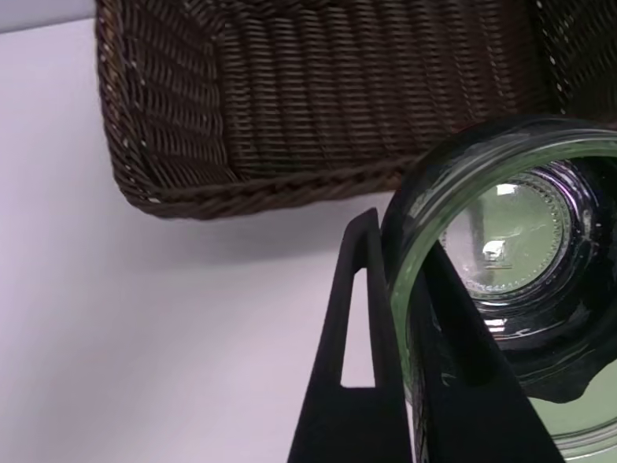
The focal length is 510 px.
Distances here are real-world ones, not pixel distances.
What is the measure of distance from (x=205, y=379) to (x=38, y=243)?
16.8 centimetres

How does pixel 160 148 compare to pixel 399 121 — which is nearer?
pixel 160 148

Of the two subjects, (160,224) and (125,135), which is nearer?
(125,135)

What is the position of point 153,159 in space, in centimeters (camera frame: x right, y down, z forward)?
(-8.5, -4.0, 29.2)

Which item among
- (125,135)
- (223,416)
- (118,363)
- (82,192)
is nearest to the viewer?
(125,135)

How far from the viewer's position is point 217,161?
0.36 metres

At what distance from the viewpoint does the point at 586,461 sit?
28.9cm

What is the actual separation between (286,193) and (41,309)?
0.24 metres

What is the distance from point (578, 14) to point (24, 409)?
45.2 centimetres

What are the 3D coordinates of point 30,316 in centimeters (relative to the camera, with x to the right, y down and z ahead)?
(-20.3, 6.3, 38.6)

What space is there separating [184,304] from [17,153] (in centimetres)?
18.9

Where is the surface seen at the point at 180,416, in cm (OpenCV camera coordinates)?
(-8.6, 12.5, 34.8)

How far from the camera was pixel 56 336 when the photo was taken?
37.8 centimetres

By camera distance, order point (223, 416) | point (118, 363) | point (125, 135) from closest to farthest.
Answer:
point (125, 135) < point (223, 416) < point (118, 363)

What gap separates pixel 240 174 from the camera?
0.36m

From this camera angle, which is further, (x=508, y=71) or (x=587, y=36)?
(x=508, y=71)

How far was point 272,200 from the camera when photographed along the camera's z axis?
259 millimetres

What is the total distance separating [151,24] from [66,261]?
0.18m

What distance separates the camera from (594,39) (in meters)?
0.28

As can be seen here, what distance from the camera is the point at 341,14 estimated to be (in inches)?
14.83

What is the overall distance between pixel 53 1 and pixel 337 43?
223mm

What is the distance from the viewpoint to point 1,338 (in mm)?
386

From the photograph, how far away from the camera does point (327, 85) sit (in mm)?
367
